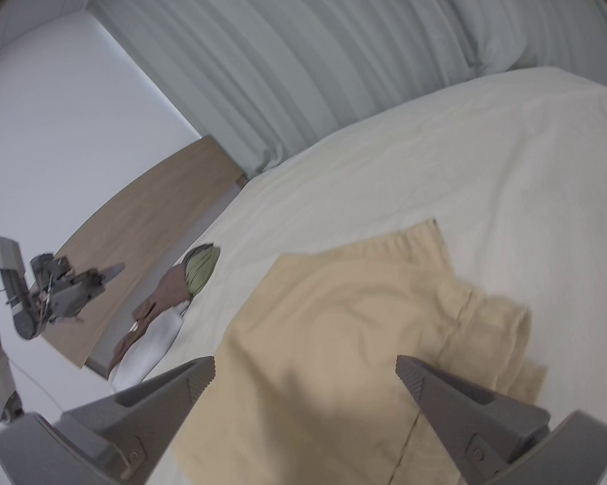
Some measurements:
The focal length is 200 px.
Say whether the surface at [230, 297] sits closer to the lens than the surface at [382, 302] does. Write 1 for yes and 0 for no.
Answer: 0
What's the camera depth reading for the surface at [466, 290] in mm?
Answer: 106 millimetres
How much is the distance from the surface at [344, 292] to the surface at [382, 302] in mm?
Answer: 34 millimetres
Say whether the surface at [311, 368] sits closer to the lens than the surface at [344, 292] does. Write 1 for yes and 0 for no.
Answer: 1
The surface at [133, 233] and the surface at [426, 278]: which is further from the camera?
Answer: the surface at [133, 233]
